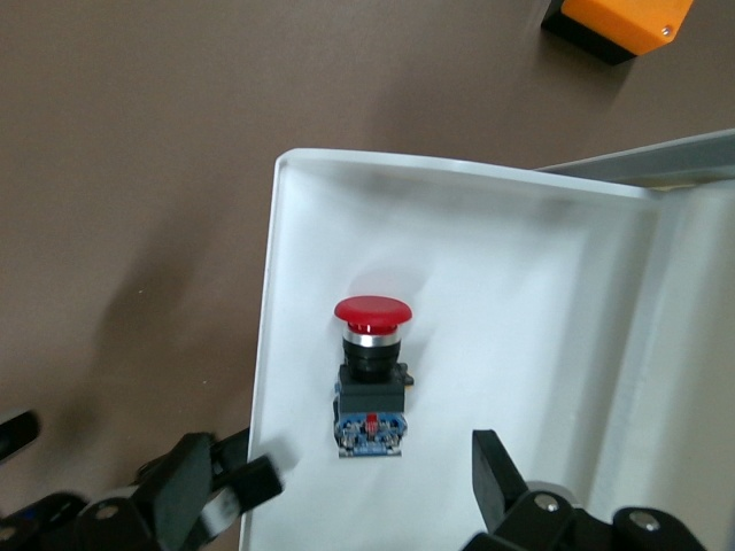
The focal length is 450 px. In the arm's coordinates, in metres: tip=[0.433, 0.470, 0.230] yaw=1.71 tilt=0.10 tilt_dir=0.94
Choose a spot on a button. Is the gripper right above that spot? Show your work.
Button: at (371, 373)
Spot straight below the gripper: (337, 353)
Error right in the image ≈ 0.017 m
Error up in the image ≈ -0.002 m
Image right, in the arm's axes = (cos(yaw), sin(yaw)) = (cos(1.71), sin(1.71)) = (-0.139, 0.990)
Image up, in the arm's axes = (-sin(yaw), cos(yaw)) = (-0.990, -0.139)
Move = error right × image right + error up × image up = 0.017 × (-0.139, 0.990) + (-0.002) × (-0.990, -0.139) = (0.000, 0.017) m
Target = tip + move = (0.433, 0.470) + (0.000, 0.017) = (0.433, 0.487) m
Distance to move = √(0.000² + 0.017²) = 0.017 m
Lined up (within 0.02 m)? 0.017 < 0.02, so yes
